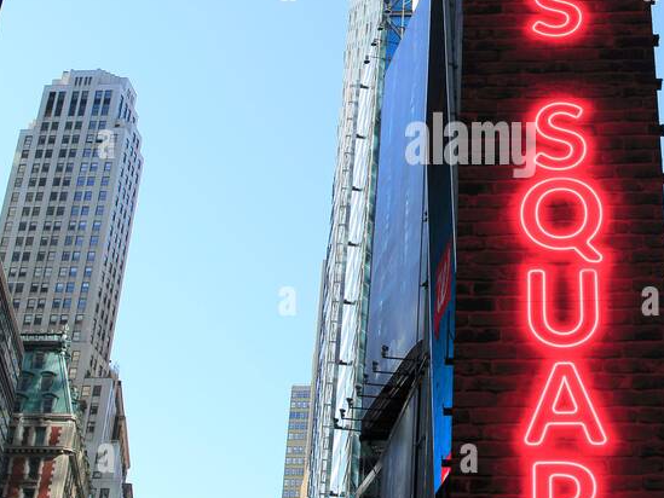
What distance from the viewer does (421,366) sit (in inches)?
1643

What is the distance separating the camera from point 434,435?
36.9 m

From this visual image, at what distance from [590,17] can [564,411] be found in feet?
23.2

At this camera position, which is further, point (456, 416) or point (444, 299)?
point (444, 299)

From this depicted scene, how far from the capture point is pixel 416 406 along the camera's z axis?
140 ft

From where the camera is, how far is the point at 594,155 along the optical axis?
1813 centimetres

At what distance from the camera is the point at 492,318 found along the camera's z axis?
16.9 metres

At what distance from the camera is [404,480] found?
144ft

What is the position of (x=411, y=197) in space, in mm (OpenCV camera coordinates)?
(3682, -2340, 52794)

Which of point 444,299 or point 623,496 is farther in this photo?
point 444,299

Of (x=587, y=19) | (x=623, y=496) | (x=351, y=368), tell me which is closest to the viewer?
(x=623, y=496)

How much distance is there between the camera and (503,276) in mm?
17252

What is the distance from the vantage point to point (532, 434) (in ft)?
52.9

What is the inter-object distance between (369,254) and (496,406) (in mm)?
59815

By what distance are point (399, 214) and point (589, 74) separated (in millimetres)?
37976

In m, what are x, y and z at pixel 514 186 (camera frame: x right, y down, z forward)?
(2.87, -0.97, 17.98)

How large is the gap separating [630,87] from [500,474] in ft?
22.6

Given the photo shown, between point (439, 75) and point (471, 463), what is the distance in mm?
28992

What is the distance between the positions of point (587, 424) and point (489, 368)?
5.26ft

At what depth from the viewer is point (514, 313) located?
55.6 feet

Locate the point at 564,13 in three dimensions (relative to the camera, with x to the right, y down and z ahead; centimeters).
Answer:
(397, -402, 1944)

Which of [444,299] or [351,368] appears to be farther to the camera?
[351,368]

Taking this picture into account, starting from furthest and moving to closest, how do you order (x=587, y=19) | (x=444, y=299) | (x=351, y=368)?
(x=351, y=368) → (x=444, y=299) → (x=587, y=19)
